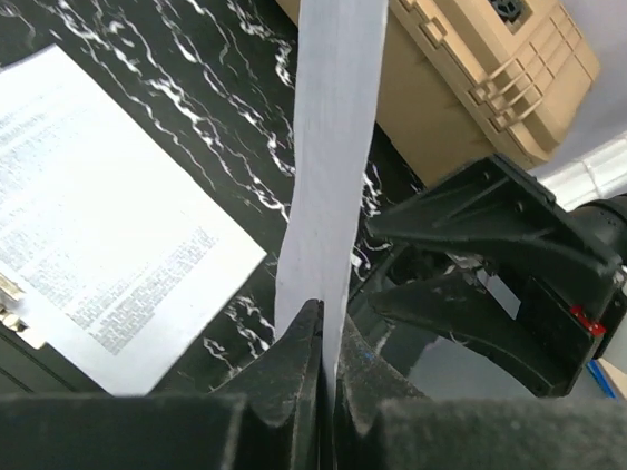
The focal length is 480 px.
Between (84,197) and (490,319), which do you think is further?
(84,197)

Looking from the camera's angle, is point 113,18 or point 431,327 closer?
point 431,327

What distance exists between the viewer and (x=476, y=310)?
0.958ft

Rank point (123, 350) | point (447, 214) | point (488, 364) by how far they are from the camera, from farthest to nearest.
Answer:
1. point (488, 364)
2. point (123, 350)
3. point (447, 214)

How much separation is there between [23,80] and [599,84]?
72.3cm

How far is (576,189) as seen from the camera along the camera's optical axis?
51.8 cm

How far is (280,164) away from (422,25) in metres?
0.223

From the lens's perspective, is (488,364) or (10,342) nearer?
(10,342)

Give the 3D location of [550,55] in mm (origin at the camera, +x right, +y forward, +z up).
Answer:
(284, 568, 215)

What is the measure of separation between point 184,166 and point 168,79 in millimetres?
105

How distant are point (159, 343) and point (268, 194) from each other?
0.209 meters

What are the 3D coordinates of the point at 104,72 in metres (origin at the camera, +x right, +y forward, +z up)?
(-0.216, 0.508, 0.167)

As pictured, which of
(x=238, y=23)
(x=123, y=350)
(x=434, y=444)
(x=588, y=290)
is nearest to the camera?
(x=434, y=444)

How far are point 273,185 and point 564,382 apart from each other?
393mm

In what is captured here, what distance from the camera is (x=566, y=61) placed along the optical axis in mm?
585

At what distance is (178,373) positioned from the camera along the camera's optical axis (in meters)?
0.453

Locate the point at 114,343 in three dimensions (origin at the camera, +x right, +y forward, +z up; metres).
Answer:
(-0.177, 0.430, -0.097)

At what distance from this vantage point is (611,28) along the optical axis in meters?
0.632

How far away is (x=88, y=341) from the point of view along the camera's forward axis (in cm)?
42.1

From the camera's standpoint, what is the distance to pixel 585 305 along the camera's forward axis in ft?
0.745

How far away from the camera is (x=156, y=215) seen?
19.15 inches

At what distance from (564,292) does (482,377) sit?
1.548 feet

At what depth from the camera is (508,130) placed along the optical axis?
54.0cm
